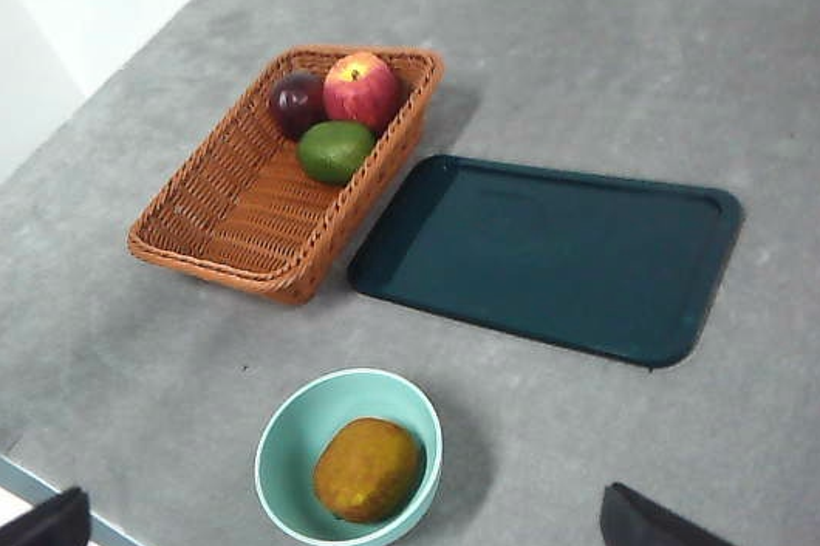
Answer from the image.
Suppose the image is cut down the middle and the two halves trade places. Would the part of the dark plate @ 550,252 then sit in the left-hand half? yes
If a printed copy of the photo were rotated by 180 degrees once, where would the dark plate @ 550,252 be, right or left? left
